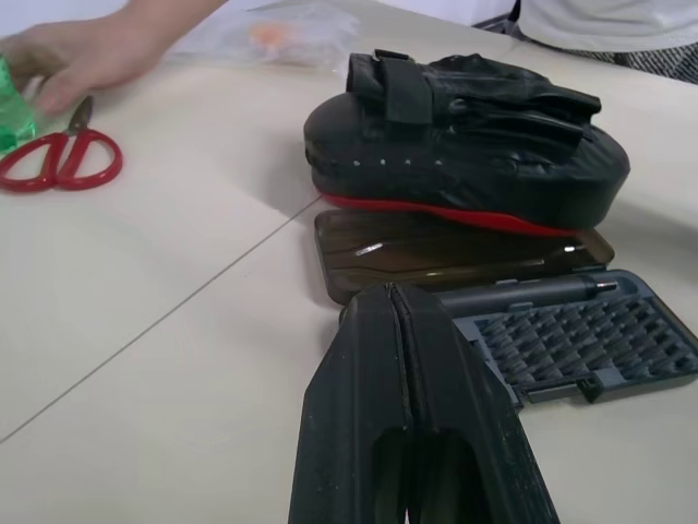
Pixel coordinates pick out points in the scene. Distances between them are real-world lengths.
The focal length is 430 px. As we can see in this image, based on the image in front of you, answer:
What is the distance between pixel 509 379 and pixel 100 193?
30.8 centimetres

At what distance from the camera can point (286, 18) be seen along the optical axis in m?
0.586

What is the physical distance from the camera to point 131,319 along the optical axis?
24.6 cm

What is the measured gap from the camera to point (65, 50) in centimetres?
36.6

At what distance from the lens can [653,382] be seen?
225mm

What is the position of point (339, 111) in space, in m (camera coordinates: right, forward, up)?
(-0.005, 0.298, 0.106)

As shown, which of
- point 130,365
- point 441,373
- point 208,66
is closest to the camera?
point 441,373

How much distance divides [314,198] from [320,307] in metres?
0.109

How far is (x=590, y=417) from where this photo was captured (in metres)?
0.221

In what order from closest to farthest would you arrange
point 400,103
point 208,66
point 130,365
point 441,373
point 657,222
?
point 441,373 < point 130,365 < point 400,103 < point 657,222 < point 208,66

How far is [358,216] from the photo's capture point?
30.7cm

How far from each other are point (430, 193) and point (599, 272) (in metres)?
0.120

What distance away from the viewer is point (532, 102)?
28.4cm

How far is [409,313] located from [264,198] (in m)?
0.275

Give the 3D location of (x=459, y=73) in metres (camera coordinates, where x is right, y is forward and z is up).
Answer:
(0.080, 0.305, 0.136)

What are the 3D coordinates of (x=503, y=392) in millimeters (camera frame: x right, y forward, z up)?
(24, 66, -20)

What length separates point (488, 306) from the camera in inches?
9.83

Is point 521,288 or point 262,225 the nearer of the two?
point 521,288

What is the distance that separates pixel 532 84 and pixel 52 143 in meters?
0.379

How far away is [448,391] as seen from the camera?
6.2 centimetres

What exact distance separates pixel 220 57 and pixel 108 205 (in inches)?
11.42

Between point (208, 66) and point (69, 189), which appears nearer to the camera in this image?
point (69, 189)

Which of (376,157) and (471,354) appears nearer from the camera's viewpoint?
(471,354)
